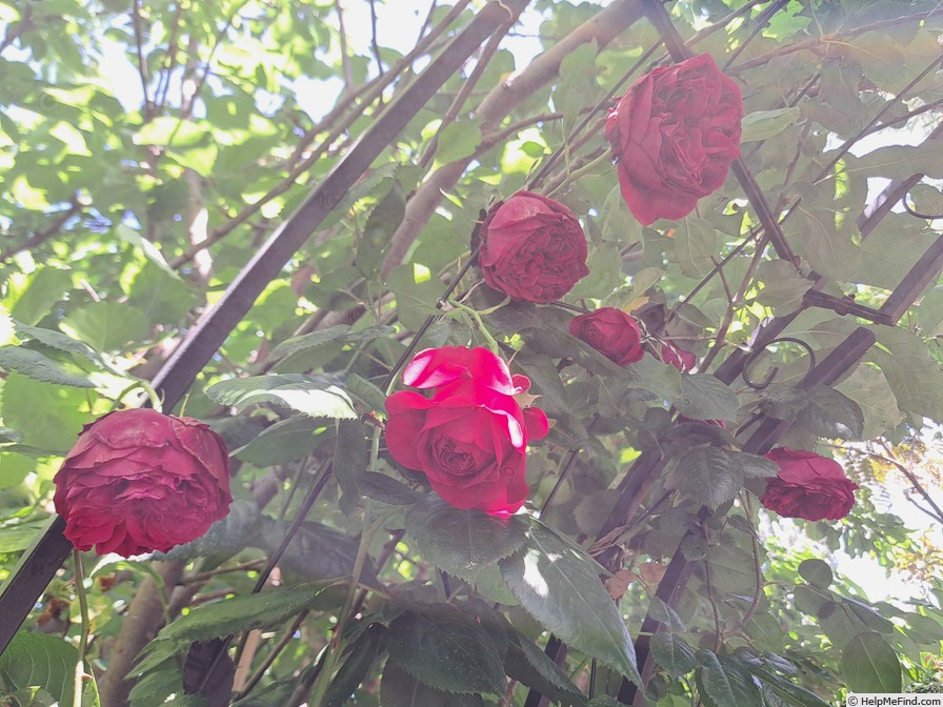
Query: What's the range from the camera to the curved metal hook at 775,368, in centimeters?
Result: roughly 54.4 cm
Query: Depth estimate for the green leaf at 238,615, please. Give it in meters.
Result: roughly 0.396 m
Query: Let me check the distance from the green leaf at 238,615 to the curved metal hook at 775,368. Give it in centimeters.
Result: roughly 36.2 cm
